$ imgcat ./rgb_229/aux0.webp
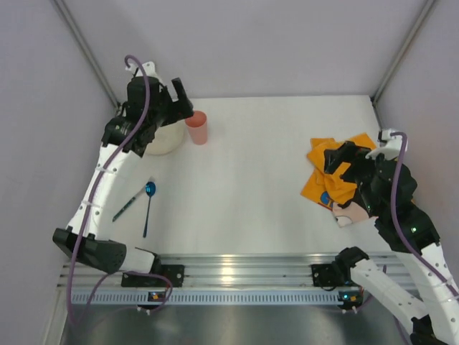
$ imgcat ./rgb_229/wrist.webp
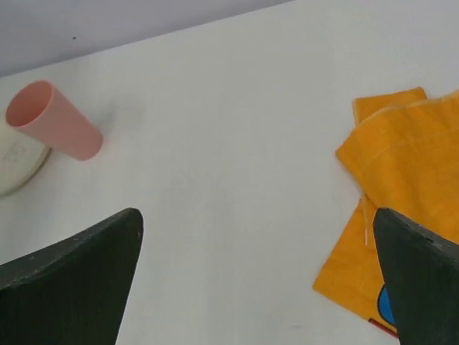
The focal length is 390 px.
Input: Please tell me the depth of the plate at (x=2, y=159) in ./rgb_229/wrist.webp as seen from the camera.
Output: 727 millimetres
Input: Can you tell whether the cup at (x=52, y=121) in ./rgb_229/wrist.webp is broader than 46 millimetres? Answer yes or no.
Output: Yes
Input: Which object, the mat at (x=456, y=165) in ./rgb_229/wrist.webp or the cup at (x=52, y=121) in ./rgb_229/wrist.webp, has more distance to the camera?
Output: The cup
